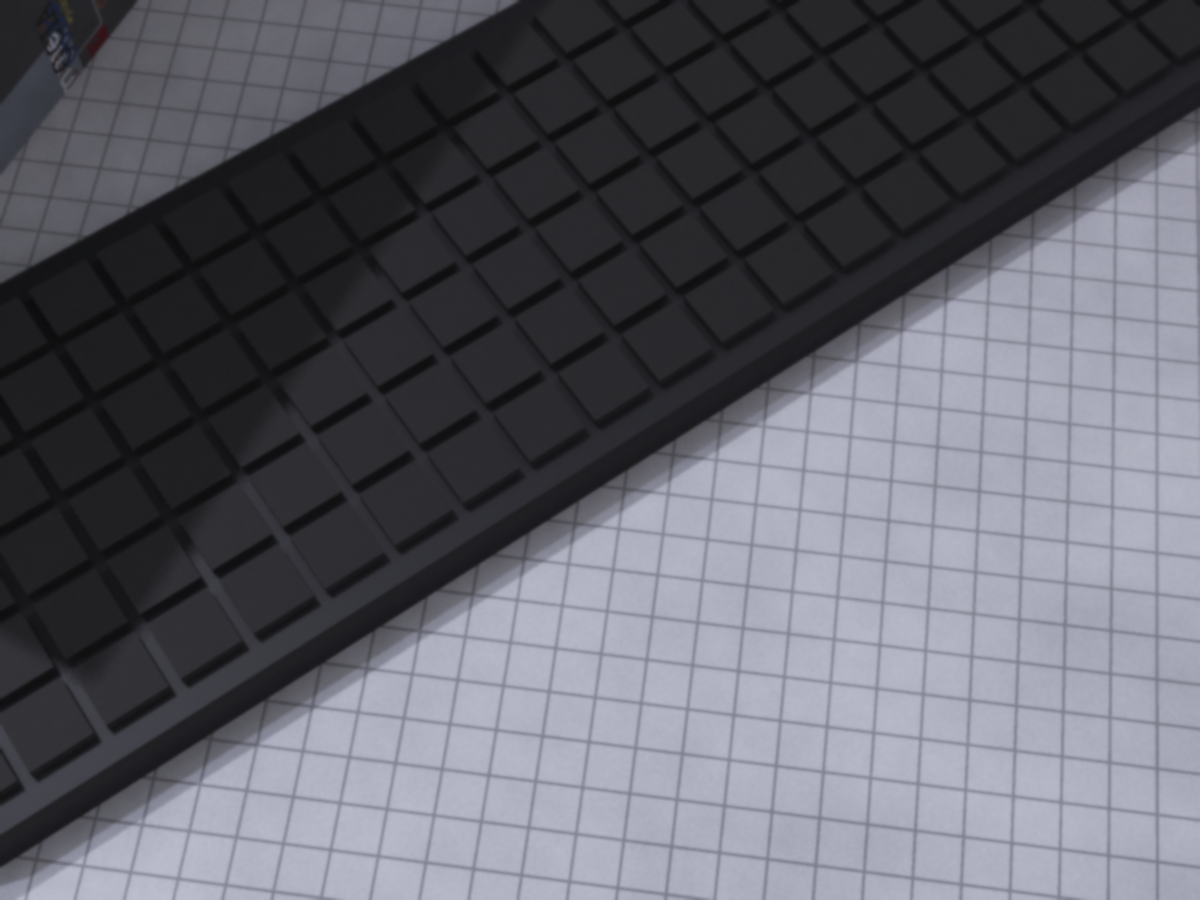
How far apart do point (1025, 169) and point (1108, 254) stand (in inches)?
1.26

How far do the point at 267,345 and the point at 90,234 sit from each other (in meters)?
0.060

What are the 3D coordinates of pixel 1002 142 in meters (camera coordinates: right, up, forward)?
(0.105, 0.080, 0.482)

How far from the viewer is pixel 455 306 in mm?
460

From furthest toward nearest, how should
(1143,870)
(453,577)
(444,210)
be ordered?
(444,210) > (453,577) > (1143,870)

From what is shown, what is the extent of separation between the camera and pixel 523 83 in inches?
19.43

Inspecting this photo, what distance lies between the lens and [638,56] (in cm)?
49.4

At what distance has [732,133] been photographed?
0.483 meters

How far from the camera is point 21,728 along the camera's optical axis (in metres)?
0.412

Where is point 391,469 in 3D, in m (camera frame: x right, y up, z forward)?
(-0.050, -0.005, 0.443)

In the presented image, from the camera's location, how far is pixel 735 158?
0.483 metres

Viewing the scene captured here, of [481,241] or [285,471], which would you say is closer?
[285,471]

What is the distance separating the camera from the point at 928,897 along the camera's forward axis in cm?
41.2

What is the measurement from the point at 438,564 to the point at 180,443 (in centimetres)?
6.9

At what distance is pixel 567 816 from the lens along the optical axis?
420 mm

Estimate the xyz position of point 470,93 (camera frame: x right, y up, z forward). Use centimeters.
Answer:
(-3.4, 9.4, 48.9)

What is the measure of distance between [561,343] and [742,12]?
0.372 ft

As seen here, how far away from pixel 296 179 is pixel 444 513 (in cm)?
10.3

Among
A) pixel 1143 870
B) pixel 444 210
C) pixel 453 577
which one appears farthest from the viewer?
pixel 444 210

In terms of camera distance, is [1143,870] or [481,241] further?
[481,241]

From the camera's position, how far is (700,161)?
47.9cm

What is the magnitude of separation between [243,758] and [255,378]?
92 mm
